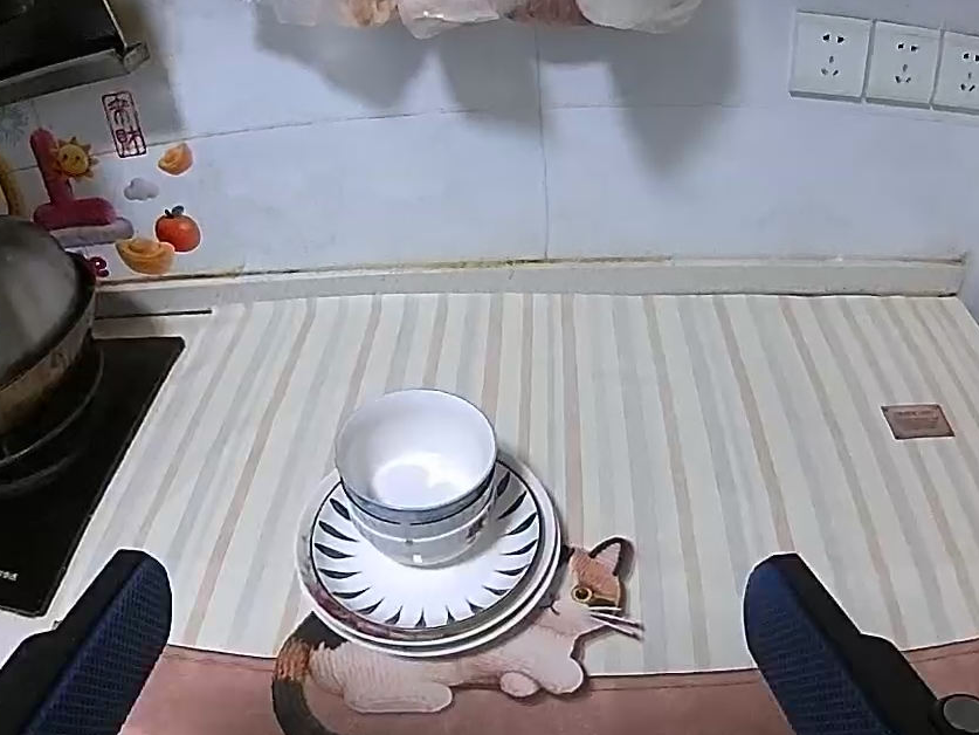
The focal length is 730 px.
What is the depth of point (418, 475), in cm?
55.1
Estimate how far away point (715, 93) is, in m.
0.678
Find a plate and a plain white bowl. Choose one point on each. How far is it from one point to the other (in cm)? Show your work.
Plate: at (431, 612), depth ≈ 51.2 cm
Plain white bowl: at (416, 454), depth ≈ 55.6 cm
Gap in the image plane ≈ 11.4 cm
Depth gap = 55.6 - 51.2 = 4.4 cm
Total distance = √(gap in the image plane² + depth gap²) = √(11.4² + 4.4²) = 12.2 cm
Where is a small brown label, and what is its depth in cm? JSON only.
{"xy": [911, 423], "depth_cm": 62.6}
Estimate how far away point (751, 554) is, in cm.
54.5
